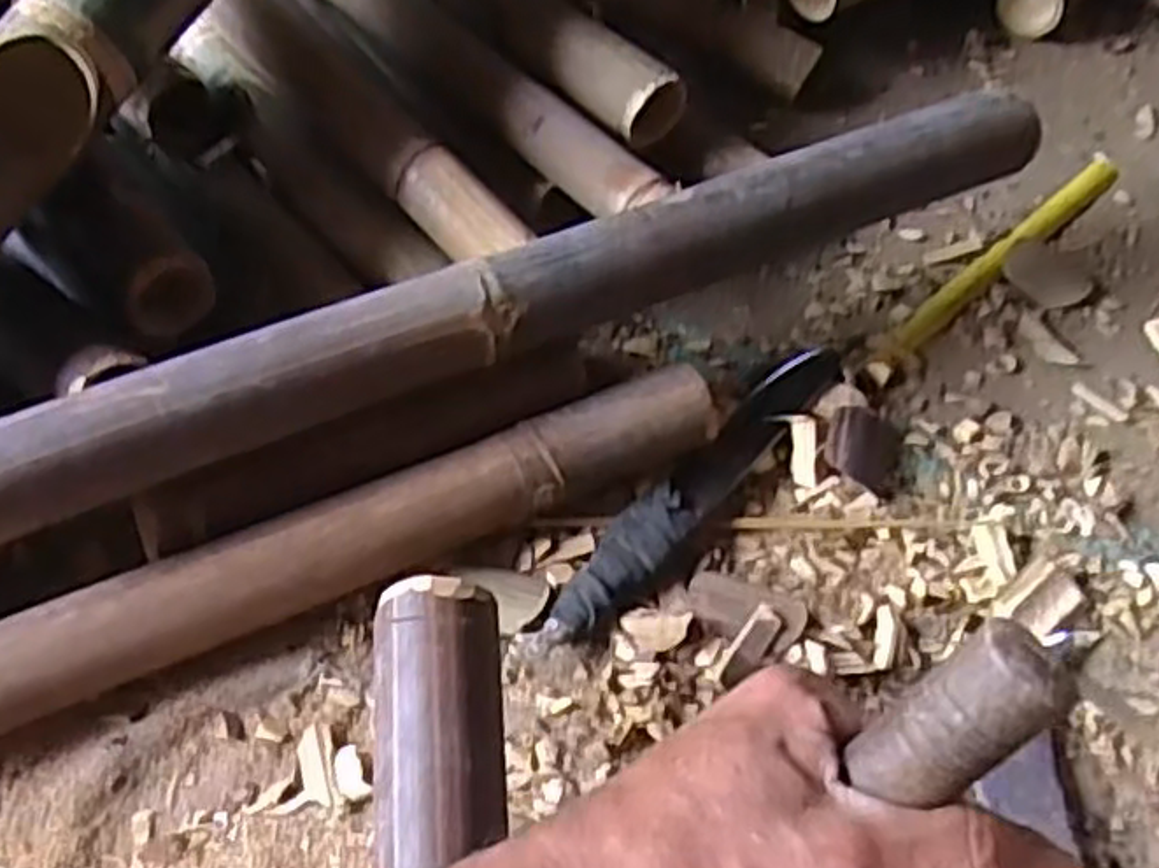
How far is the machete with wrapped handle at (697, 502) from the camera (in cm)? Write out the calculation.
Edges: (836, 351), (548, 638)
Actual size: about 23.6 cm
Apparent size = sqrt((836 - 548)^2 + (638 - 351)^2) = 407 px
Focal length: about 1080 px
Depth = focal length * actual size / apparent size = 1080 * 23.6 / 407 = 62.6 cm
